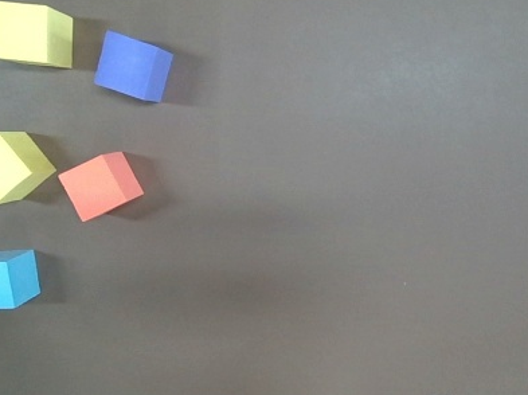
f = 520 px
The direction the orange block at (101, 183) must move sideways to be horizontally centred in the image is right.
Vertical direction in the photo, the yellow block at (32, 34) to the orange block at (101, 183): down.
